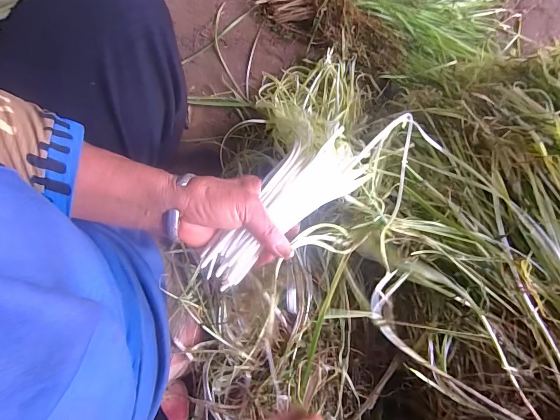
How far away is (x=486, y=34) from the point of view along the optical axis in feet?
2.57

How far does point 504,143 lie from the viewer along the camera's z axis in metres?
0.49

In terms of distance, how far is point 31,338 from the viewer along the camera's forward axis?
186 mm

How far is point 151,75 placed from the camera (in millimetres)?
334

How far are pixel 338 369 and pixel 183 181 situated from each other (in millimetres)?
352

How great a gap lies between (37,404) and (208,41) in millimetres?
776

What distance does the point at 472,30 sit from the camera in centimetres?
78.5

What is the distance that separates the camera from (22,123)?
28.9cm

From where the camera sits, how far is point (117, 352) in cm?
25.0

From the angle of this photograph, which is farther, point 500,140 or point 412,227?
point 500,140

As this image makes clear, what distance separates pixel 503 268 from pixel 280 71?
0.56 metres

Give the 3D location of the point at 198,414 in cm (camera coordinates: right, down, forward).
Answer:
(-12.7, 31.8, 54.5)

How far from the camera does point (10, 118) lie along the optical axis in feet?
0.94

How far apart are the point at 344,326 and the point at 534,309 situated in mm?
237

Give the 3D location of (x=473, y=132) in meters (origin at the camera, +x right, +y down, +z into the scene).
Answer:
(0.295, -0.117, 0.534)

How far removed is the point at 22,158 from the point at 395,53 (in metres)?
0.72

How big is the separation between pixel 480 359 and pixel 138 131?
1.578 feet

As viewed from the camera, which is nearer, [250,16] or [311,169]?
[311,169]

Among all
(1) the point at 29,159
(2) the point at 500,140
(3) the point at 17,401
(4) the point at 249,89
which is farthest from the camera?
(4) the point at 249,89

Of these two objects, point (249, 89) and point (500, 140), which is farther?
point (249, 89)

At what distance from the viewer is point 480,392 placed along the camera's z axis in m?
0.42

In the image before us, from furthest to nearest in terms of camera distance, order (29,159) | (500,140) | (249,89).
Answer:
(249,89)
(500,140)
(29,159)

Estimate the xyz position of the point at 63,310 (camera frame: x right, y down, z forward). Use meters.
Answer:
(-0.120, 0.056, 0.195)
